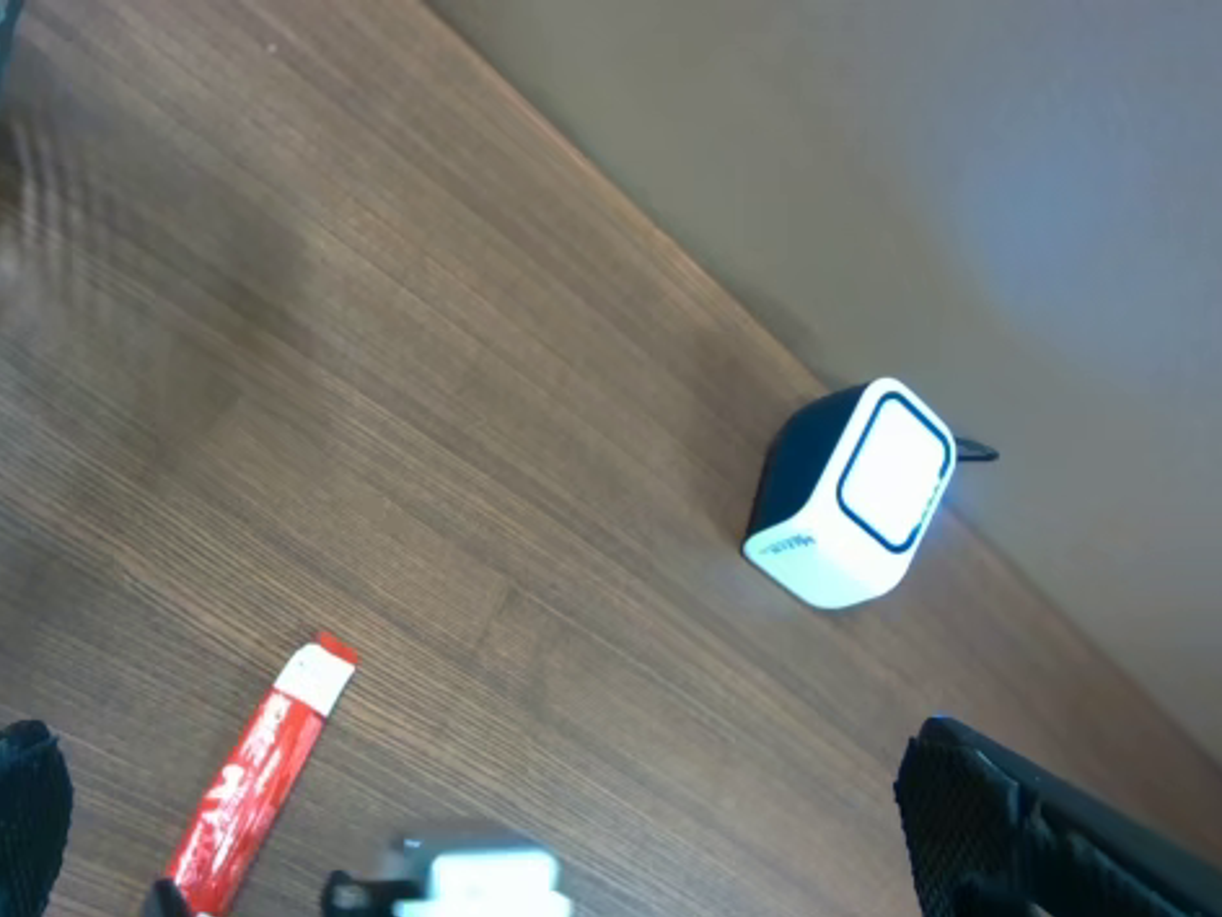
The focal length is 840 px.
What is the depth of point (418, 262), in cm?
45.2
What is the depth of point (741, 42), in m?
0.459
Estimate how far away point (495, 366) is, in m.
0.461
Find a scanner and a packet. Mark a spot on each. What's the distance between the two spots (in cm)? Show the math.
Scanner: pixel (855, 493), depth ≈ 48.9 cm
Packet: pixel (260, 773), depth ≈ 33.6 cm
Offset in the image plane ≈ 32.4 cm
Depth offset = 48.9 - 33.6 = 15.3 cm
Total distance = sqrt(offset in the image plane^2 + depth offset^2) = sqrt(32.4^2 + 15.3^2) = 35.8 cm
